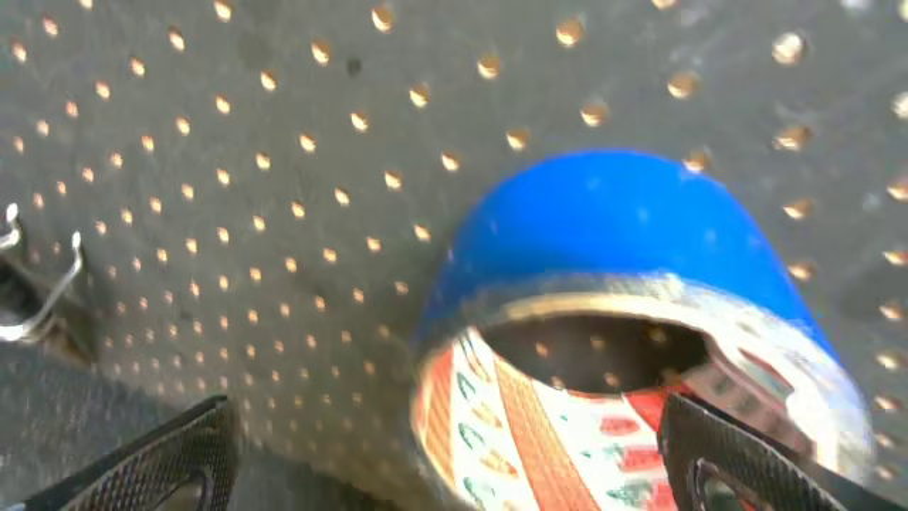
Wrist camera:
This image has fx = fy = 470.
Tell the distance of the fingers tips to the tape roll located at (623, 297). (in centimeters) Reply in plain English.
Distance from the claw tips to the tape roll located at (623, 297) is estimated at 4.2 centimetres.

